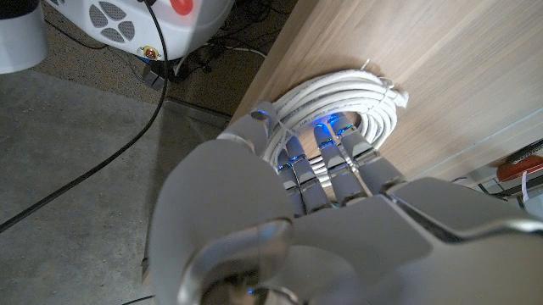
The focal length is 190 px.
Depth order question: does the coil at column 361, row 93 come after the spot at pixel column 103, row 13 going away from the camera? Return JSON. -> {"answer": false}
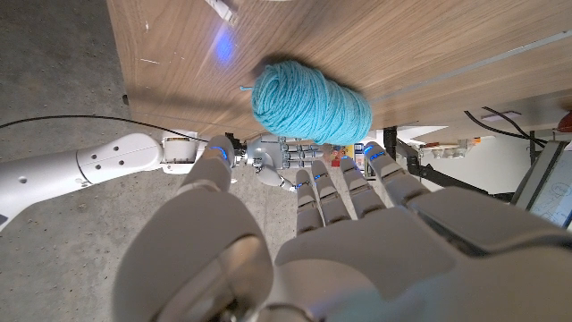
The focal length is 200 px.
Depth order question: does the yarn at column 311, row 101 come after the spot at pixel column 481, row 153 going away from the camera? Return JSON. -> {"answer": false}
